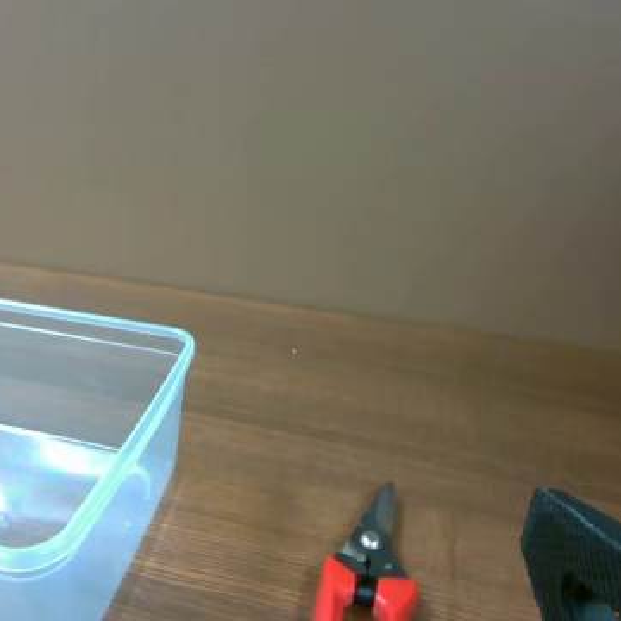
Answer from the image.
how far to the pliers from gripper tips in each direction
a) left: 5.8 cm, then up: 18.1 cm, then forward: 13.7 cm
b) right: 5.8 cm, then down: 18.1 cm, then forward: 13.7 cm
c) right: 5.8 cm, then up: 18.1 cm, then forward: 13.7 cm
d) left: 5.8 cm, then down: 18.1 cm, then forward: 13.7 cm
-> b) right: 5.8 cm, then down: 18.1 cm, then forward: 13.7 cm
